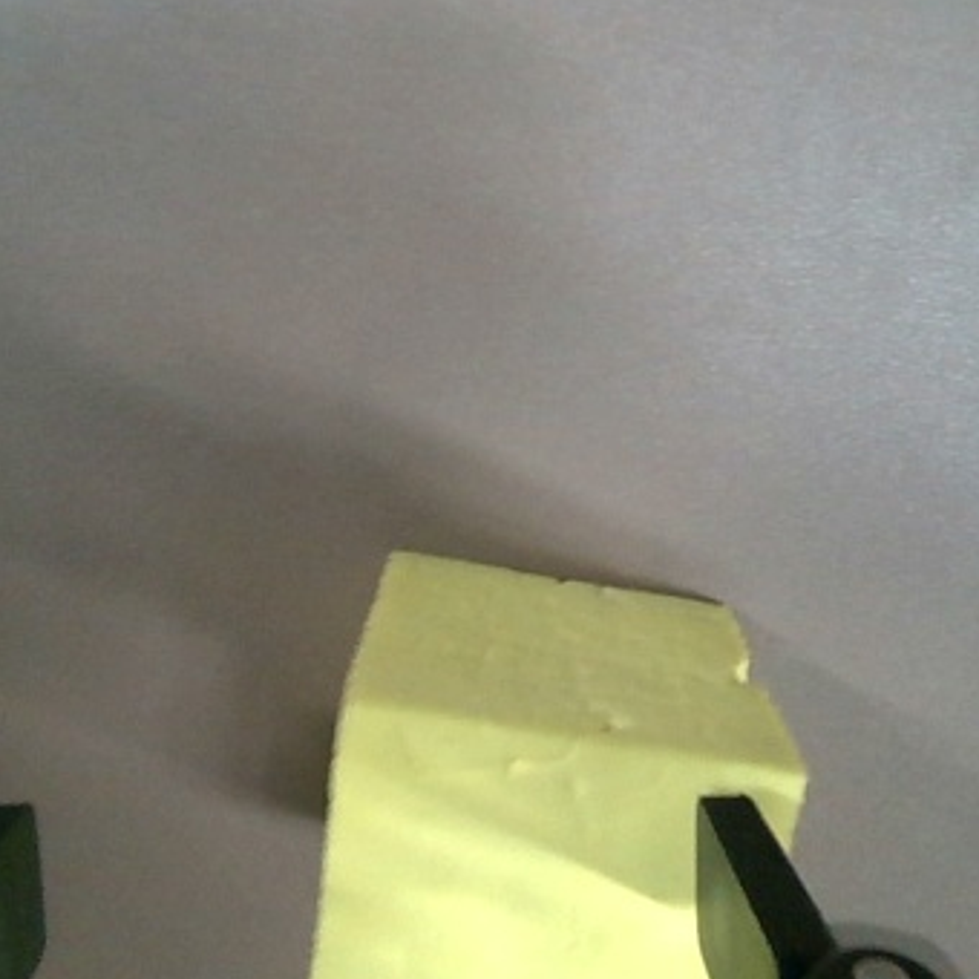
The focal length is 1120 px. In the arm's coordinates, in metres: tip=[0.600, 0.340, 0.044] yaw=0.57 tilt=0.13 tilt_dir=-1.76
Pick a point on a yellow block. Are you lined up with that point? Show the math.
Yellow block: pixel (537, 847)
Going straight down, the gripper lands at: (371, 813)
Error right in the image ≈ 0.024 m
Error up in the image ≈ 0.006 m, ignoring height (the point only appears below the landing spot because of the viewpoint)
Image right, in the arm's axes = (cos(yaw), sin(yaw)) = (cos(0.57), sin(0.57)) = (0.842, 0.540)
Image up, in the arm's axes = (-sin(yaw), cos(yaw)) = (-0.540, 0.842)
Move = error right · image right + error up · image up = 0.024 · (0.842, 0.540) + 0.006 · (-0.540, 0.842) = (0.017, 0.018) m
Target = tip + move = (0.600, 0.340) + (0.017, 0.018) = (0.617, 0.358) m
Length of the move = √(0.017² + 0.018²) = 0.025 m
Lined up (within 0.02 m)? 0.025 ≥ 0.02, so no
